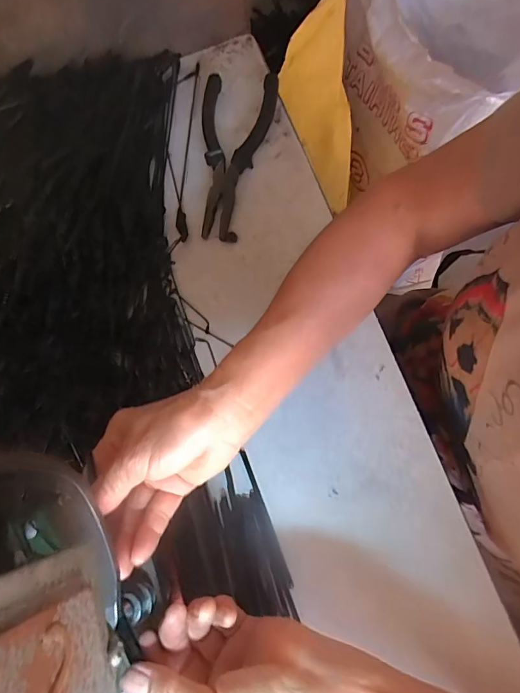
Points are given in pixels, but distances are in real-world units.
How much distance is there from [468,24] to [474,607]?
3.228 ft

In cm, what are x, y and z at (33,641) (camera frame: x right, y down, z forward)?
(-7.0, 9.0, 13.2)

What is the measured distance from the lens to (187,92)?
0.425 metres

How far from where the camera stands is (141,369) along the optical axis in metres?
0.356

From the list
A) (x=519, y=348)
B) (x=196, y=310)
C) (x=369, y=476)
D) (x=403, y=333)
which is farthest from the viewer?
(x=403, y=333)

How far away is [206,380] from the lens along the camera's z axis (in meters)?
0.266

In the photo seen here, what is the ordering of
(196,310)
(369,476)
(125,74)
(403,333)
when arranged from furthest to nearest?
(403,333)
(125,74)
(196,310)
(369,476)

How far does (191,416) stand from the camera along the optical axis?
254 mm

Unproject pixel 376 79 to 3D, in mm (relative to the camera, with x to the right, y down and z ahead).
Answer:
(195, -450, 682)

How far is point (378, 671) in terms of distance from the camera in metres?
0.238

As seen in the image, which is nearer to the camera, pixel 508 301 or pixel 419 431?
pixel 508 301

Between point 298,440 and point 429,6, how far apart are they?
854 millimetres

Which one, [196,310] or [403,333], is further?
[403,333]

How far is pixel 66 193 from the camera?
0.333 m

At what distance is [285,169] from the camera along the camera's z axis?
1.327 feet

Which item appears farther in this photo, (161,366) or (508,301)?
(161,366)

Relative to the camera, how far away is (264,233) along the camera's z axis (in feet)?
1.264

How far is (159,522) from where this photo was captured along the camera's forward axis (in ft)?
0.906

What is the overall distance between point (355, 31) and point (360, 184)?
0.255 meters

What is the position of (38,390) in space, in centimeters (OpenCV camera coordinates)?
(-18.5, 3.6, 34.6)

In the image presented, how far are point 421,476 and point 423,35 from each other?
0.860m

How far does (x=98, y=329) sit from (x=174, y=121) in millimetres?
231

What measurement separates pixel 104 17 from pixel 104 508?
0.449 meters
